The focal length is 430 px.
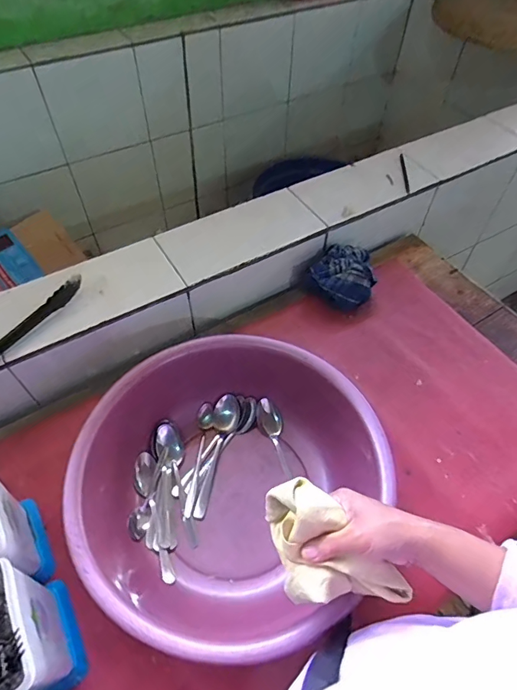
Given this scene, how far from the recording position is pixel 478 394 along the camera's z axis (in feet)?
2.522

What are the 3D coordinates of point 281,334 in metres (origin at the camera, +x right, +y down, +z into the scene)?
(0.045, -0.020, 0.844)

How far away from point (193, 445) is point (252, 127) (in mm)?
1512

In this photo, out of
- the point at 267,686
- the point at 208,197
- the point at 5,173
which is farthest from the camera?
the point at 208,197

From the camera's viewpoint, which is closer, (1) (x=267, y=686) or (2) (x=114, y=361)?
(1) (x=267, y=686)

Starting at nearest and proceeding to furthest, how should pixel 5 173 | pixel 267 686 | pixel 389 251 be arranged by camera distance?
pixel 267 686
pixel 389 251
pixel 5 173

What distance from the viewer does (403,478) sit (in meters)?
0.679

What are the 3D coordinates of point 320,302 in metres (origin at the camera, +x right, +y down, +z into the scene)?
(0.117, -0.081, 0.826)

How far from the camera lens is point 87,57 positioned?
133.4 cm

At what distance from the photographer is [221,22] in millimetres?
1489

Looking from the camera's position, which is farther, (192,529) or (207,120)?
(207,120)

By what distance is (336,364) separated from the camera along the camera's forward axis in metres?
0.800

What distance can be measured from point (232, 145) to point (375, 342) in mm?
1266

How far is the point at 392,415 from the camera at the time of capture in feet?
2.389

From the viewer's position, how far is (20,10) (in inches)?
48.44

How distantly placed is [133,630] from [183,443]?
0.883 feet

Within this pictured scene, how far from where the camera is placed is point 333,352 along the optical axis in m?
0.806

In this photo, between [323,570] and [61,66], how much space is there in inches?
59.99

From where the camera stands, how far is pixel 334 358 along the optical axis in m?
0.805

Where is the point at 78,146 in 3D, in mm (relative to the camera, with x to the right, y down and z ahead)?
(-615, -677, 1483)

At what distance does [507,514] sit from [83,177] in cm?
159.5

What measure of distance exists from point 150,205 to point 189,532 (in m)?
1.470

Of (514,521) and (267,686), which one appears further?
(514,521)
